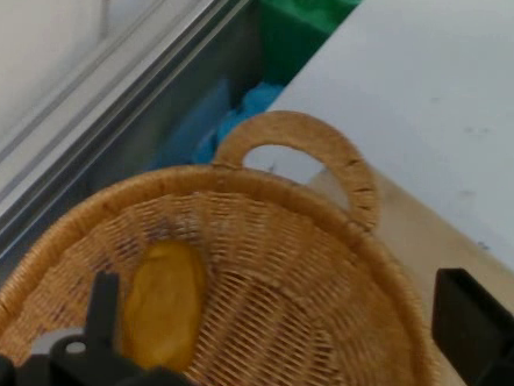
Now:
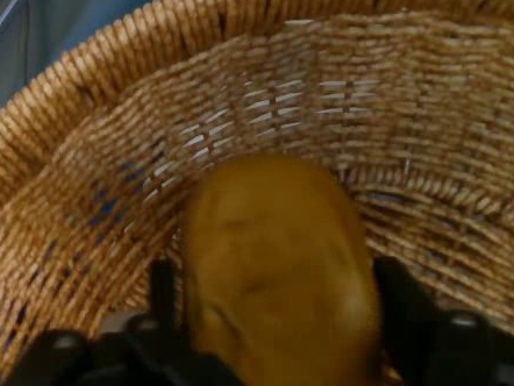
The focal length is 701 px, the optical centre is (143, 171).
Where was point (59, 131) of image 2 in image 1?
[93, 222]
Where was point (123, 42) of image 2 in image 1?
[122, 189]
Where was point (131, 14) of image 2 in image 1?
[128, 180]
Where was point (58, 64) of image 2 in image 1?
[98, 193]
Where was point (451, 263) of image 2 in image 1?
[257, 306]
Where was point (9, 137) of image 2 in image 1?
[74, 220]
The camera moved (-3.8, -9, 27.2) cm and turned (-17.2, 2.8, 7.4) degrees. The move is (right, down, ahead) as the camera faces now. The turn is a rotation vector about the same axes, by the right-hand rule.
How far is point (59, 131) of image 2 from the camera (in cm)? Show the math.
Same point in image 1: (93, 222)
Lens distortion: small
Without the rotation = (93, 222) rotated by (17.2, -2.8, -7.4) degrees = (50, 18)
Disparity in y = 18 - 131 = -113 px
Pixels from centre = 18 - 171 = -153 px
Depth = (focal length * move down - pixels from centre * move ahead) / disparity = (701 * (-9) - (-153) * 27.2) / (-113) = (-6309 - (-4161.6)) / (-113) = -2147.4 / (-113) = 19.0 cm
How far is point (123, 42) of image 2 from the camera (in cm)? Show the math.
Same point in image 1: (122, 189)
Lens distortion: small
Without the rotation = (122, 189) rotated by (17.2, -2.8, -7.4) degrees = (75, -21)
Disparity in y = -21 - 42 = -63 px
Pixels from centre = -21 - 171 = -192 px
Depth = (focal length * move down - pixels from centre * move ahead) / disparity = (701 * (-9) - (-192) * 27.2) / (-63) = (-6309 - (-5222.4)) / (-63) = -1086.6 / (-63) = 17.2 cm
